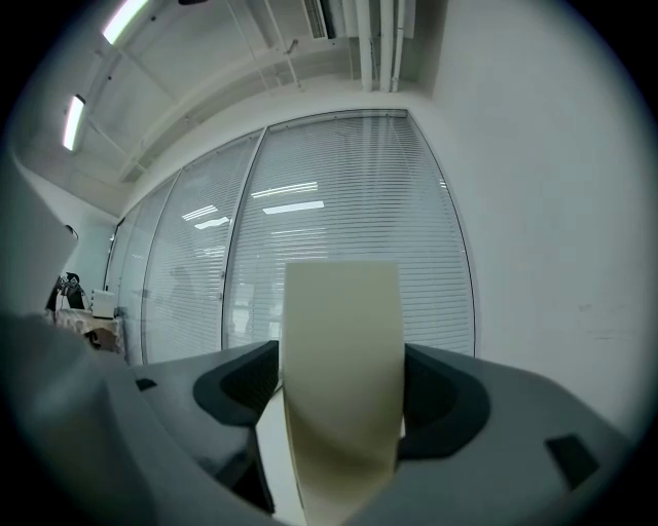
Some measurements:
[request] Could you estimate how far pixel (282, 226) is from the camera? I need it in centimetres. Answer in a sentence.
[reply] The distance from the camera to pixel (282, 226) is 70.1 cm.
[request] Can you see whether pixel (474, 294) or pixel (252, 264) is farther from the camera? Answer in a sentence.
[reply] Out of pixel (474, 294) and pixel (252, 264), the one further from the camera is pixel (252, 264).
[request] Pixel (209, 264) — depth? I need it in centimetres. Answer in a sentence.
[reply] Measured from the camera, pixel (209, 264) is 72.7 cm away.
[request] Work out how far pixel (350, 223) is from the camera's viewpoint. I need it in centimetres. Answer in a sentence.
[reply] Pixel (350, 223) appears at a camera distance of 64.6 cm.
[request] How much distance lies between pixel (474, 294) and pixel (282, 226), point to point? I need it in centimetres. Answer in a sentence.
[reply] A string stretched from pixel (474, 294) to pixel (282, 226) would measure 87.1 cm.
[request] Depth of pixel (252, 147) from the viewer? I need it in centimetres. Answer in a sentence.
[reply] From the lens, pixel (252, 147) is about 95.1 cm away.
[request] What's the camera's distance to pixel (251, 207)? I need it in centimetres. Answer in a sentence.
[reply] The distance between the lens and pixel (251, 207) is 77.3 cm.
